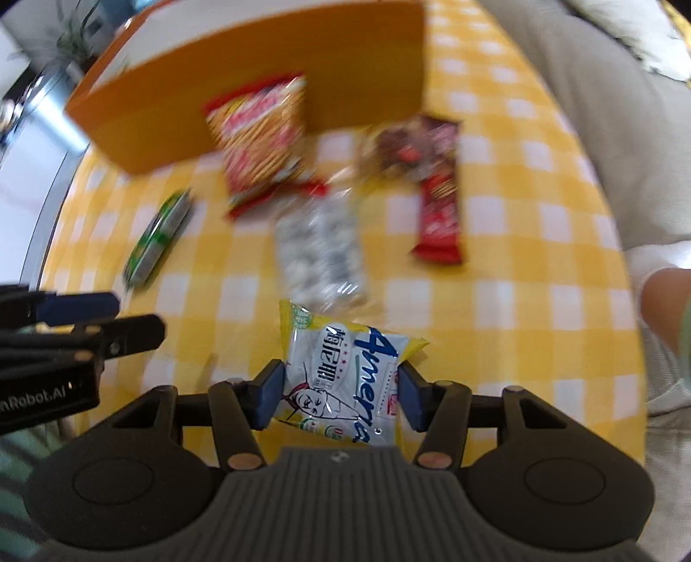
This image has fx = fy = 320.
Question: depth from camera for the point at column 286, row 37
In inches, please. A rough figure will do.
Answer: approx. 6 in

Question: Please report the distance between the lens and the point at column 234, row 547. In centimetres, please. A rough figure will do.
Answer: approx. 3 cm

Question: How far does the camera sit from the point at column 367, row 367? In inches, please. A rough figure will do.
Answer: approx. 5 in

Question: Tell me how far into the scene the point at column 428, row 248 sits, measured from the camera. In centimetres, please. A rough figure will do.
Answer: approx. 19 cm

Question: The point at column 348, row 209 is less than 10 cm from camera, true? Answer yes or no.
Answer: no

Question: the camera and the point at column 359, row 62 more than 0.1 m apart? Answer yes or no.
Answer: yes

